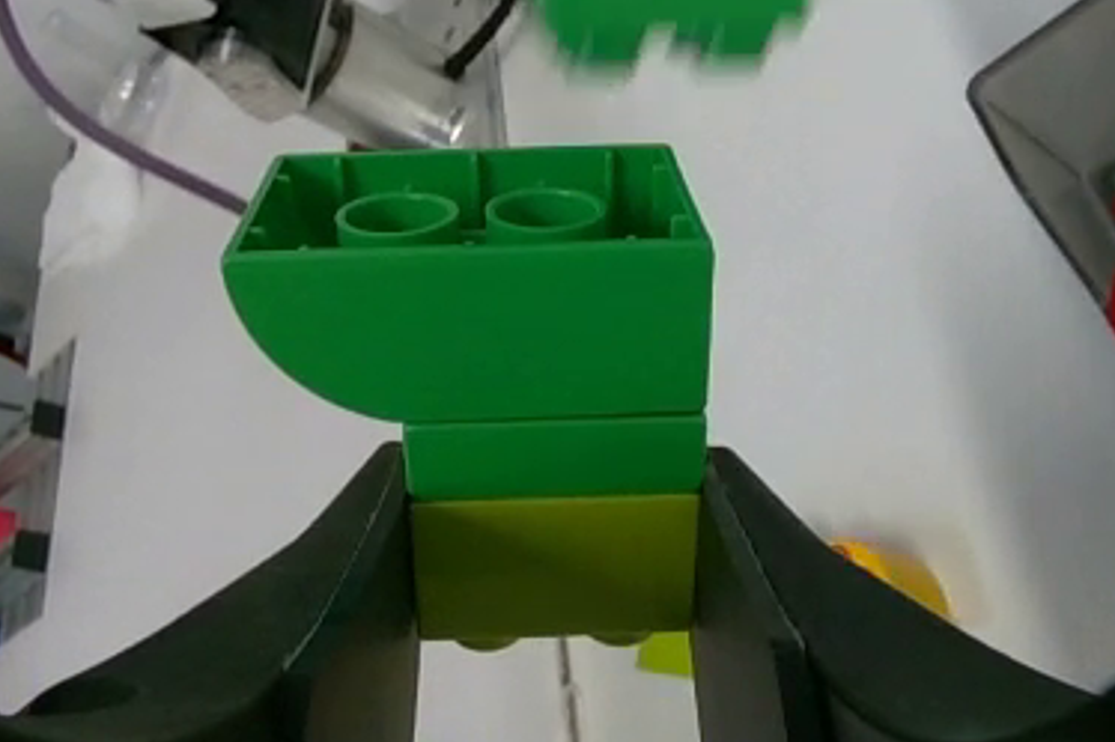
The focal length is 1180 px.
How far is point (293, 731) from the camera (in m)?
0.075
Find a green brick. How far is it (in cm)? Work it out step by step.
Position in the image: (612, 454)
Endpoints: (407, 463), (702, 454)
Apparent size = sqrt((702 - 407)**2 + (463 - 454)**2) = 295 px
Real size ~ 3.1 cm
Distance from the camera = focal length * real size / apparent size = 1180 * 3.1 / 295 = 12.4 cm
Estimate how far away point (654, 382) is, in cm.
12.0
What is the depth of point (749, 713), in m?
0.102
